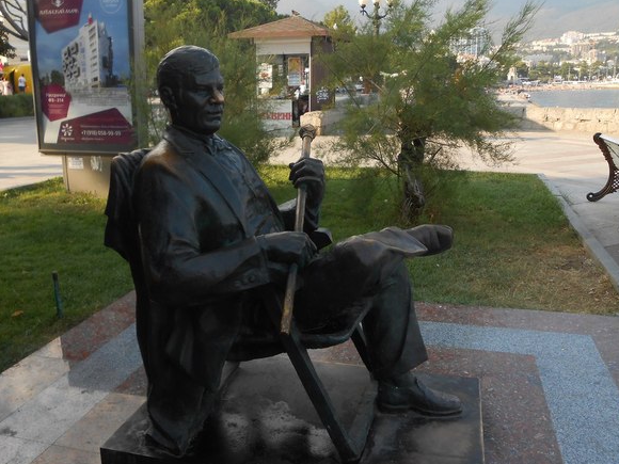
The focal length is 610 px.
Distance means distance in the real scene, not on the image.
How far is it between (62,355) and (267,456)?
2011 mm

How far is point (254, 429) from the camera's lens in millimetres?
2622

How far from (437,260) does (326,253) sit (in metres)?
3.96

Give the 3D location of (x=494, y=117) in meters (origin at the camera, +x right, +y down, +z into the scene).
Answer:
(2.07, -1.28, 6.91)

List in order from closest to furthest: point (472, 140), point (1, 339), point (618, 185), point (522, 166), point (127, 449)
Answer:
point (127, 449) < point (1, 339) < point (472, 140) < point (618, 185) < point (522, 166)

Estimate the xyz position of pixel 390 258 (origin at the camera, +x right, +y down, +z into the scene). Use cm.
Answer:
(29, 10, 223)

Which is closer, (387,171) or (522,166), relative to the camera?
(387,171)

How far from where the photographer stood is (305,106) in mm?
17734

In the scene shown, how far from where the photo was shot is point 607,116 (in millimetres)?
17238

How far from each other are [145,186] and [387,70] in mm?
5445

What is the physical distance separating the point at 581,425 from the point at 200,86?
7.79 feet

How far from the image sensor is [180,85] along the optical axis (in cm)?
225

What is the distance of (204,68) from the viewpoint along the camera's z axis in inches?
87.7

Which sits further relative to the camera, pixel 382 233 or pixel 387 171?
pixel 387 171

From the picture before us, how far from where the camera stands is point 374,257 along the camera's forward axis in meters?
2.18

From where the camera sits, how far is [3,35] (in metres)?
31.5

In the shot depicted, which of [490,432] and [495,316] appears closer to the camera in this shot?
[490,432]

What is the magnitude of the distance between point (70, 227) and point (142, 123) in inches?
71.3

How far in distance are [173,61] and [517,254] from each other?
197 inches

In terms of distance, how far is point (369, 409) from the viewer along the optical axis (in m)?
2.68

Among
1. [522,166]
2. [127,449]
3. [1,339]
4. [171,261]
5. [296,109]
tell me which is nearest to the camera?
[171,261]

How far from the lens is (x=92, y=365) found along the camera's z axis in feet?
12.1

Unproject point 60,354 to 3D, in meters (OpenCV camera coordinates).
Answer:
(-1.61, 0.79, 3.89)
